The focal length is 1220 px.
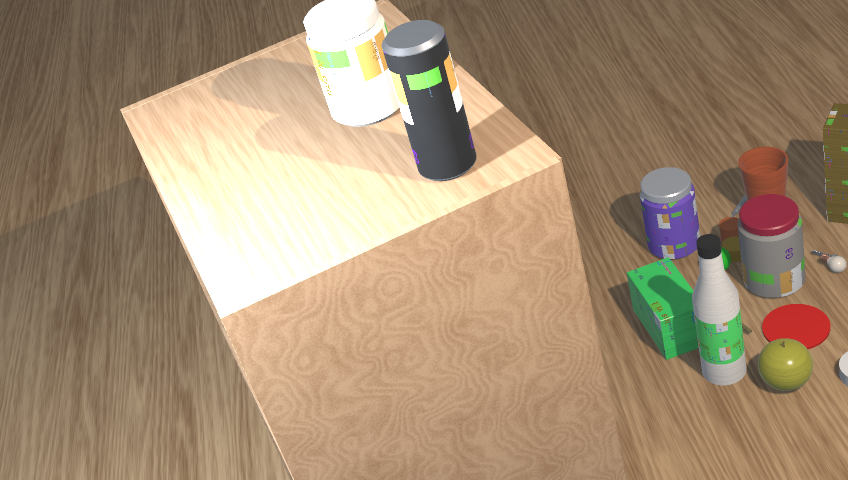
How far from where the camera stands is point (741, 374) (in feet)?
5.448

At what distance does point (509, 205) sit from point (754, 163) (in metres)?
0.971

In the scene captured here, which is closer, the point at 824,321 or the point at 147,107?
the point at 147,107

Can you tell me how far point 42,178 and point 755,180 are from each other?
4.888 ft

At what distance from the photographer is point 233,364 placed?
1944mm

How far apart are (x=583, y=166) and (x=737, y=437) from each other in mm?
684

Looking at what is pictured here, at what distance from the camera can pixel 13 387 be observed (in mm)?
2033

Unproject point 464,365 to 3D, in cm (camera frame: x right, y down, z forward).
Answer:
(3.7, 11.5, 111.3)

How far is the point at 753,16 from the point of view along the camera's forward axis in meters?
2.394

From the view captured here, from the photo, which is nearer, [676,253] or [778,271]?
[778,271]

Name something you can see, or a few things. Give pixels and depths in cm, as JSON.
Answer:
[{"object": "box", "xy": [664, 306], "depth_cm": 170.1}, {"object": "coaster", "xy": [797, 324], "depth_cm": 171.4}]

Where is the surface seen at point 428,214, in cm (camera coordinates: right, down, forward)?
(0.4, -2.1, 102.6)

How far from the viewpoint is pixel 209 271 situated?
1.037 m

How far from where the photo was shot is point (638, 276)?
1763 millimetres

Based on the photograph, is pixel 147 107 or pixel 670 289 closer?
pixel 147 107

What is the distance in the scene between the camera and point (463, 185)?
1047mm

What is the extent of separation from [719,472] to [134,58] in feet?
6.168

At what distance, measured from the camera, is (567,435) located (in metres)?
1.216
